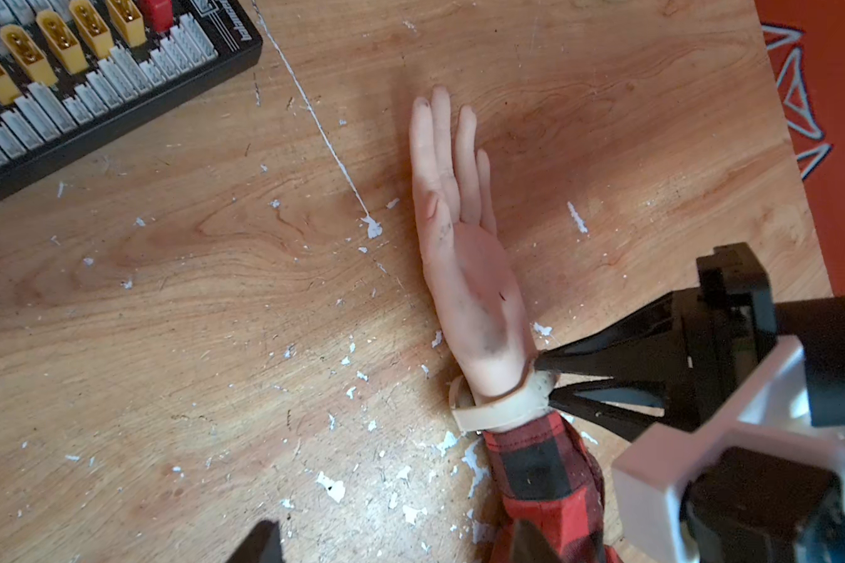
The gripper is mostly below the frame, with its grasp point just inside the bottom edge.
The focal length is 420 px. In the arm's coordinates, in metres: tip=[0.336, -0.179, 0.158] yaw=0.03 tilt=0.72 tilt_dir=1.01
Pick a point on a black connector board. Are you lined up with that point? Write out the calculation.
Black connector board: pixel (37, 52)
Going straight down, the gripper lands at: (277, 433)
Gap right in the image ~ -0.103 m
Gap up in the image ~ 0.152 m
Image right, in the arm's axes = (cos(yaw), sin(yaw)) = (cos(0.03), sin(0.03)) = (1.000, 0.030)
Image up, in the arm's axes = (-sin(yaw), cos(yaw)) = (-0.030, 1.000)
Move = gap right * image right + gap up * image up = -0.103 * (1.000, 0.030) + 0.152 * (-0.030, 1.000) = (-0.108, 0.149) m
Target = tip + move = (0.336, -0.179) + (-0.108, 0.149) = (0.228, -0.030) m
Length of the move = sqrt((-0.108)**2 + 0.149**2) = 0.184 m
Lined up (within 0.02 m)? 0.184 >= 0.02, so no
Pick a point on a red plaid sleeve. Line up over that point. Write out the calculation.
Red plaid sleeve: pixel (546, 472)
Going straight down, the gripper lands at: (277, 433)
Gap right in the image ~ 0.148 m
Gap up in the image ~ -0.027 m
Image right, in the arm's axes = (cos(yaw), sin(yaw)) = (cos(0.03), sin(0.03)) = (1.000, 0.030)
Image up, in the arm's axes = (-sin(yaw), cos(yaw)) = (-0.030, 1.000)
Move = gap right * image right + gap up * image up = 0.148 * (1.000, 0.030) + (-0.027) * (-0.030, 1.000) = (0.149, -0.023) m
Target = tip + move = (0.336, -0.179) + (0.149, -0.023) = (0.485, -0.202) m
Length of the move = sqrt(0.149**2 + (-0.023)**2) = 0.151 m
Lined up to begin with (within 0.02 m)? 0.151 >= 0.02, so no
